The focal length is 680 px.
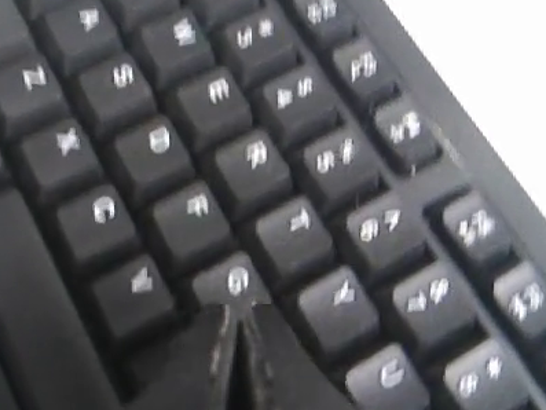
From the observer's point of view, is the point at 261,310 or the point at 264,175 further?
the point at 264,175

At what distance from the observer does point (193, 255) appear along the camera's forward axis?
15.2 cm

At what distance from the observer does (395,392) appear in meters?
0.146

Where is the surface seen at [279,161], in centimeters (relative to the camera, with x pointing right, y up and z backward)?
(0.2, 1.0, -16.2)

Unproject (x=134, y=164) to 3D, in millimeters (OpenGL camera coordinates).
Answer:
(-32, 9, -156)

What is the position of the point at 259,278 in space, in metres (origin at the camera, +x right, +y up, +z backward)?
(-0.003, -0.017, -0.152)

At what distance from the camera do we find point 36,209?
0.153 m

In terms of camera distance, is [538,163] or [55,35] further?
[538,163]

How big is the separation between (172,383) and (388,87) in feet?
0.360

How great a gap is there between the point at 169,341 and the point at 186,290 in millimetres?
12

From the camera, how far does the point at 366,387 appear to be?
5.74 inches

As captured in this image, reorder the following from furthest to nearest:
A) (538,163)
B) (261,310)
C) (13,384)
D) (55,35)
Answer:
1. (538,163)
2. (55,35)
3. (13,384)
4. (261,310)

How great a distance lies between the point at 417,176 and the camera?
0.550 ft

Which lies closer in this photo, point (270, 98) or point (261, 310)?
point (261, 310)

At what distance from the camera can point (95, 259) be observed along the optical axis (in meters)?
0.149

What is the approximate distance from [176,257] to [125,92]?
0.043m

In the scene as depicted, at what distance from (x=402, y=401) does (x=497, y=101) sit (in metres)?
0.100

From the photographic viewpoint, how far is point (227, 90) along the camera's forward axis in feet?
0.547

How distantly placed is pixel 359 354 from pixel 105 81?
0.287 feet

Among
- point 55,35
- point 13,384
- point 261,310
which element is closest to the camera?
point 261,310

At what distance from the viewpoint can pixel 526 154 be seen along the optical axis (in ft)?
0.651

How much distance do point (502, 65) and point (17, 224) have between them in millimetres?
147

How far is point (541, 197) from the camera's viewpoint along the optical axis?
194mm
